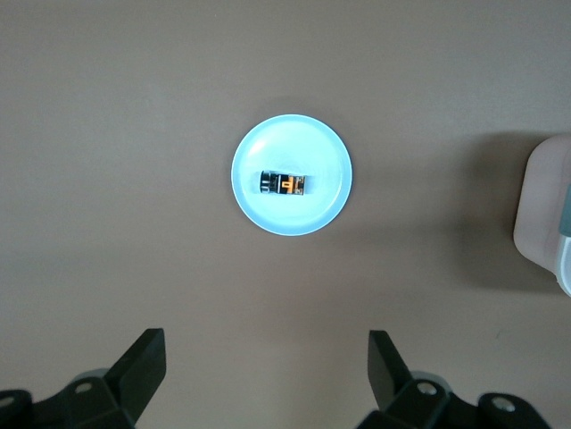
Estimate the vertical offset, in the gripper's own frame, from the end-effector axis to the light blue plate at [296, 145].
up by 14.2 centimeters

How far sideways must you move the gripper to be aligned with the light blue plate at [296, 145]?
right by 2.2 centimeters

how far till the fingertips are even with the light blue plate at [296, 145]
about 38.3 centimeters

